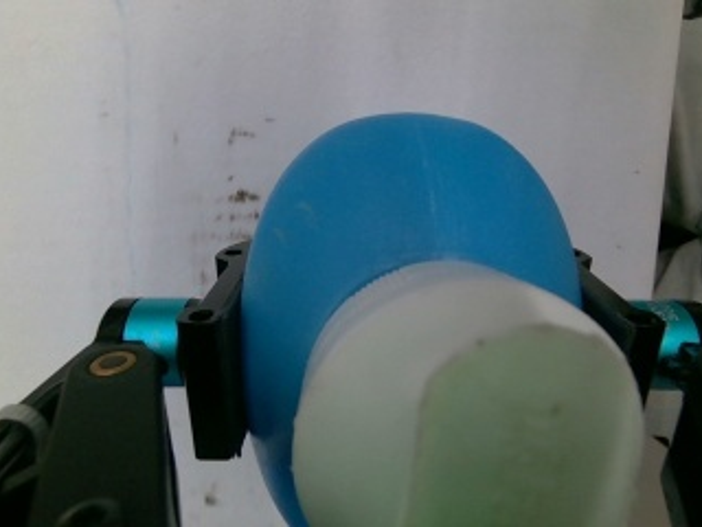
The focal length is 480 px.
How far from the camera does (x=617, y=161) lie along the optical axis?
0.27 meters

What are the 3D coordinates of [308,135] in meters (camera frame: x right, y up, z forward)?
(-0.023, 0.070, 0.258)

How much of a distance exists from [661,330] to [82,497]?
0.09 metres

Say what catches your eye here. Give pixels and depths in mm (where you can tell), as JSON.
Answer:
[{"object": "cap", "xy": [470, 407]}, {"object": "blue bottle", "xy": [406, 218], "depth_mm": 79}]

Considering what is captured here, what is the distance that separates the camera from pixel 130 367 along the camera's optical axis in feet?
0.25

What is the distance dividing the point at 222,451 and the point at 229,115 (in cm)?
20.7

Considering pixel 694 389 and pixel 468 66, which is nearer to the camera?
pixel 694 389

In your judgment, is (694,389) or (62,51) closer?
(694,389)

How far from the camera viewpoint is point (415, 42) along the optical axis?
0.26 m

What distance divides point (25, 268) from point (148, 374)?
0.786 feet

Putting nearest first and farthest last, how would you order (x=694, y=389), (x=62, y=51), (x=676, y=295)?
(x=694, y=389) < (x=62, y=51) < (x=676, y=295)

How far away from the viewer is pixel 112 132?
254 millimetres

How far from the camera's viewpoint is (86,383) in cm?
7.1

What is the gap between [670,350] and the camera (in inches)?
3.41

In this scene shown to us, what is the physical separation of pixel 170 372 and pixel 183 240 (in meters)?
0.19

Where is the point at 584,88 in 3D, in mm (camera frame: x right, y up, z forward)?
(130, 97, 262)

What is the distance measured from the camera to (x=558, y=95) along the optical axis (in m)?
0.26

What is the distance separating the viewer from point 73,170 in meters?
0.26
